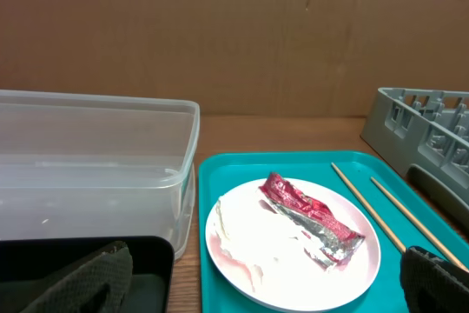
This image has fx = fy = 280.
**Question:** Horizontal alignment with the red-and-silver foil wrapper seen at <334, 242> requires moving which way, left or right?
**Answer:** Right

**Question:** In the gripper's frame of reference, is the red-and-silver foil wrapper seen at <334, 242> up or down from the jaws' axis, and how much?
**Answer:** 132 mm down

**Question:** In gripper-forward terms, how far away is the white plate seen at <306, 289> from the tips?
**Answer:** About 111 mm

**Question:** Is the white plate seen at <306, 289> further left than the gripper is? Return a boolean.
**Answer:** False

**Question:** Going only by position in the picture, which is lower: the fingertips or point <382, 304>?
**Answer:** Point <382, 304>

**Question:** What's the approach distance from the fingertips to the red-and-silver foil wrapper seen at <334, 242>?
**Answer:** About 150 mm

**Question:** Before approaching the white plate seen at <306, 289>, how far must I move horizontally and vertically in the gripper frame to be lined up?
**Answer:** 37 mm right, 155 mm down

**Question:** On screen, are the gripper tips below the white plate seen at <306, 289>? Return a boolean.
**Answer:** False

